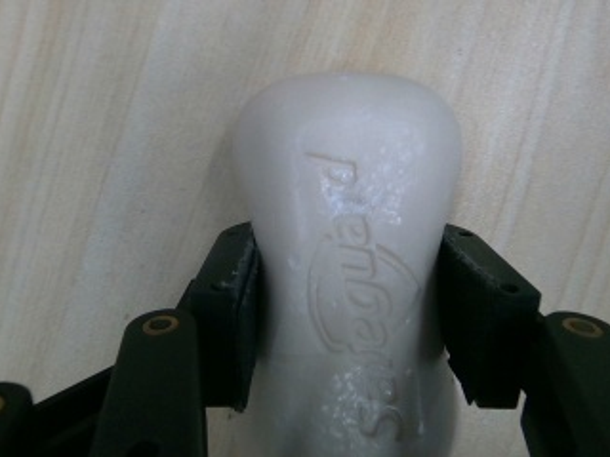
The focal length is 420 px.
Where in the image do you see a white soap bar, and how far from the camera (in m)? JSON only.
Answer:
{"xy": [353, 248], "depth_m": 0.071}

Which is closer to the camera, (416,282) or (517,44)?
(416,282)

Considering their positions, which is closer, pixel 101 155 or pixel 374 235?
pixel 374 235

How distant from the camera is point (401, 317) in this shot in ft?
0.234

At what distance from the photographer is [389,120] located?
0.239 feet

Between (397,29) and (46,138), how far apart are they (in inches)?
3.88

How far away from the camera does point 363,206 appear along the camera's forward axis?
0.072 metres

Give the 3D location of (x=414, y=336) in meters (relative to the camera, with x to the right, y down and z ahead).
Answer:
(0.019, 0.019, 0.073)

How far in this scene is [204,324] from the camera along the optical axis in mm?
67

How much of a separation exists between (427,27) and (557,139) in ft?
0.154

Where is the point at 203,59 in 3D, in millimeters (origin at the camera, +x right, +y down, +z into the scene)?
(-27, -45, 111)

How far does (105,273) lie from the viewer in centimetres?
11.3

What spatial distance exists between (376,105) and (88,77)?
0.082 m

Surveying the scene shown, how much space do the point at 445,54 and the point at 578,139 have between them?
4.4 centimetres

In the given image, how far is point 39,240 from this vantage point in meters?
0.112

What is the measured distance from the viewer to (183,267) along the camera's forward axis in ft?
0.371

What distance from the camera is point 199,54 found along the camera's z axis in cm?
11.0
